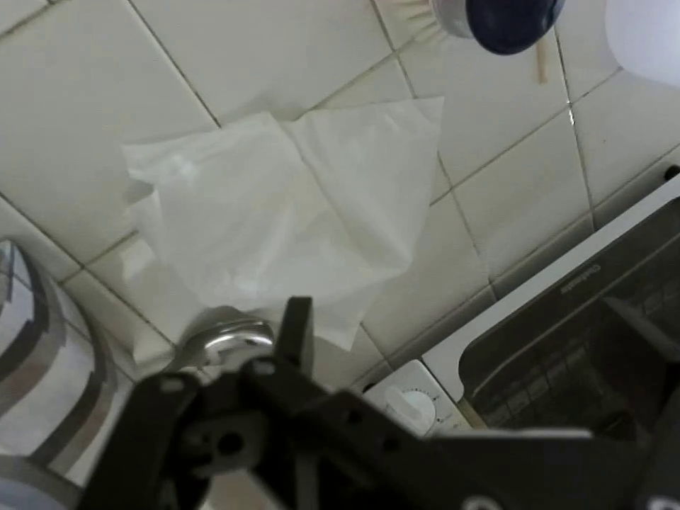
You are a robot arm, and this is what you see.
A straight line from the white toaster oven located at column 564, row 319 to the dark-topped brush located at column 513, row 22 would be 0.236 meters long.
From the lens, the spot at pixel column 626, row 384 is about 0.137 meters away.
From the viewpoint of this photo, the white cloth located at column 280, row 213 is 0.328 meters away.
